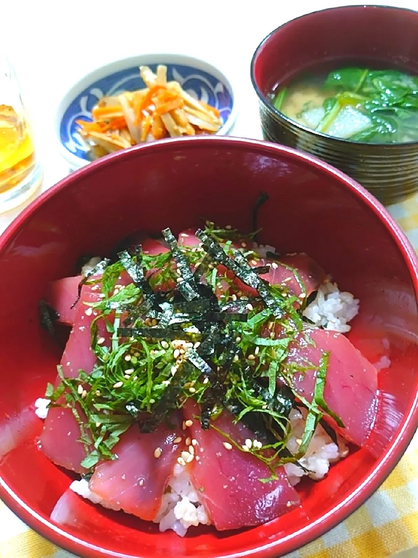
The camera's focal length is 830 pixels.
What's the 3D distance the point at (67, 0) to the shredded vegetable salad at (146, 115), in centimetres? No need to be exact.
The distance is about 18 cm.
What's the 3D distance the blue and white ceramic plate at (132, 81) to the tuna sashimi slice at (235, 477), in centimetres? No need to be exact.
The distance is about 27 cm.
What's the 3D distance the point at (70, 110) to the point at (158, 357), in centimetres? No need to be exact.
The distance is about 20 cm.
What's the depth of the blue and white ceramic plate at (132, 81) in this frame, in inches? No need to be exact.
About 20 in.
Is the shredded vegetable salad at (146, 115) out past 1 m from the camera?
no
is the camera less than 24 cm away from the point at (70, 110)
no
